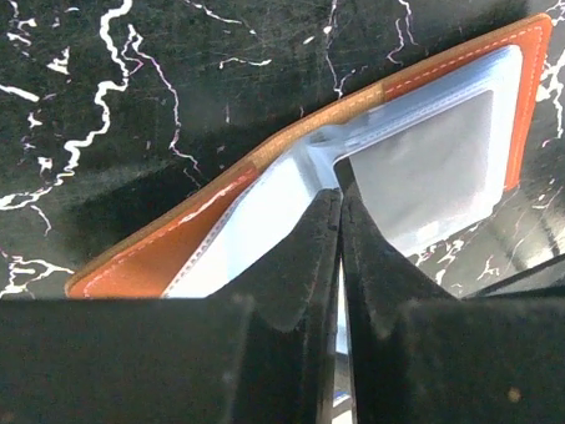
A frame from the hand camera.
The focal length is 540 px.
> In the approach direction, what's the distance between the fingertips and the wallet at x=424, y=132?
1.0 in
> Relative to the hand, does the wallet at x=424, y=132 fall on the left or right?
right
